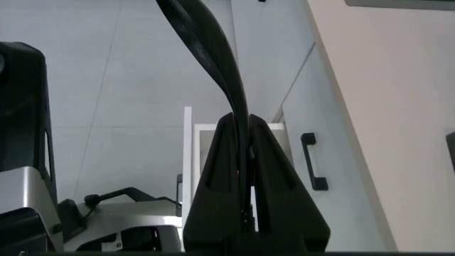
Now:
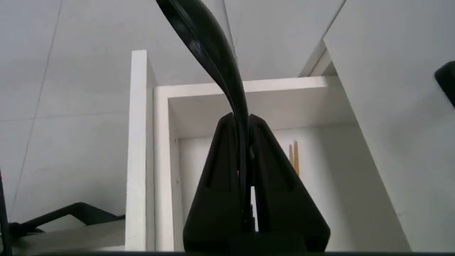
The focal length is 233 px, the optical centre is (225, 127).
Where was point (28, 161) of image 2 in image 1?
[87, 158]
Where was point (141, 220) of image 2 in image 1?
[188, 186]
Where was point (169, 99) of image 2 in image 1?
[200, 131]
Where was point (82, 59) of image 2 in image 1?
[127, 85]
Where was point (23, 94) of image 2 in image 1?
[83, 109]
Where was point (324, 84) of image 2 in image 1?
[282, 130]
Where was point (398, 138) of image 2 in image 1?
[301, 161]
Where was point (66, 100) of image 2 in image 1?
[114, 115]
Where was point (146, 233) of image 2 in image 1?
[189, 192]
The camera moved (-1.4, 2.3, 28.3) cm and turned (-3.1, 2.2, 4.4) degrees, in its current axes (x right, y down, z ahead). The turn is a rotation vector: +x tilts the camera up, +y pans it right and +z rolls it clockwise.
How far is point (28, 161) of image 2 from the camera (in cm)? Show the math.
Same point in image 1: (87, 158)
Lens distortion: small
Without the rotation = (87, 158) rotated by (3.1, -2.2, -4.4) degrees = (78, 157)
Shift in x = 78 - 28 = 50 px
Pixels from centre = 78 - 225 = -147 px
Depth = (focal length * move right - pixels from centre * move ahead) / shift = (233 * (-1.4) - (-147) * 28.3) / 50 = (-326.2 - (-4160.1)) / 50 = 3833.9 / 50 = 76.7 cm
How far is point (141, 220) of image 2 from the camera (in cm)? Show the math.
Same point in image 1: (188, 186)
Lens distortion: small
Without the rotation = (188, 186) rotated by (3.1, -2.2, -4.4) degrees = (183, 176)
Shift in y = 176 - 220 = -44 px
Pixels from centre = 176 - 127 = 49 px
Depth = (focal length * move down - pixels from centre * move ahead) / shift = (233 * 2.3 - 49 * 28.3) / (-44) = (535.9 - 1386.7) / (-44) = -850.8 / (-44) = 19.3 cm
